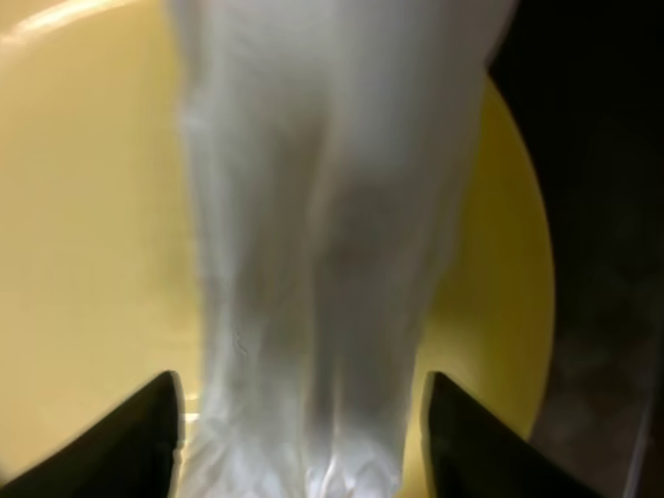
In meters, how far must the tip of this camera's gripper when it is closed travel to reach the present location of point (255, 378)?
0.023

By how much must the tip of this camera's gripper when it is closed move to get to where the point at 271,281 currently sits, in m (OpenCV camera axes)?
(-0.008, -0.026, 0.017)

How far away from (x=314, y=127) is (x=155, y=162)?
0.047m

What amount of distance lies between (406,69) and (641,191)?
70 millimetres

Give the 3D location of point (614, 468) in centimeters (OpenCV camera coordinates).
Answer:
(7.7, 6.0, 12.8)

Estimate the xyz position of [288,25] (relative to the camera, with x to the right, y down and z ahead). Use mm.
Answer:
(-11, -54, 108)

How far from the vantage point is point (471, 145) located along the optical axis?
0.356 feet

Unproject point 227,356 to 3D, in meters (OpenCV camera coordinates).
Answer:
(-0.028, 0.028, 0.117)

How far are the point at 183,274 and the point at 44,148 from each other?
0.174 feet

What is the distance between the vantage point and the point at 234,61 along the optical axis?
110 mm

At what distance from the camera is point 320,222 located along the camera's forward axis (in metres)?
0.109

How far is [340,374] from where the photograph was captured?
107mm

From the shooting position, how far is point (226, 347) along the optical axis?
4.62 inches

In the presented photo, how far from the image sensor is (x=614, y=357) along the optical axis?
0.125 m

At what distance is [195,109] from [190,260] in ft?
0.134

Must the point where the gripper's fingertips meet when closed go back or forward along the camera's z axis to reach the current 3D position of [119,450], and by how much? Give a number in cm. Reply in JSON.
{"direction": "back", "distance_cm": 3.0}

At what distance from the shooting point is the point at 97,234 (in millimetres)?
124

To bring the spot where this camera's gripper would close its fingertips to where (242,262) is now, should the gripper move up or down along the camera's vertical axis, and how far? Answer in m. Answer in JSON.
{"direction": "up", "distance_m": 0.031}

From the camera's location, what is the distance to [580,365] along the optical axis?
0.126m

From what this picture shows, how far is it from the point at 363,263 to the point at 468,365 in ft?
0.124

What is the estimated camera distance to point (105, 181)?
0.401 feet
